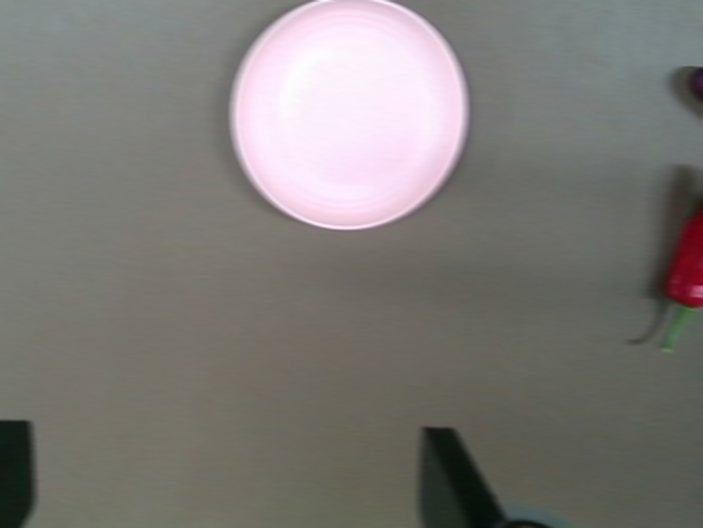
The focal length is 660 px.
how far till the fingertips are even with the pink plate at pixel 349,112 42.7 centimetres
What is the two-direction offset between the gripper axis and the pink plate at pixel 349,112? 8.0 centimetres to the right; 11.6 centimetres up
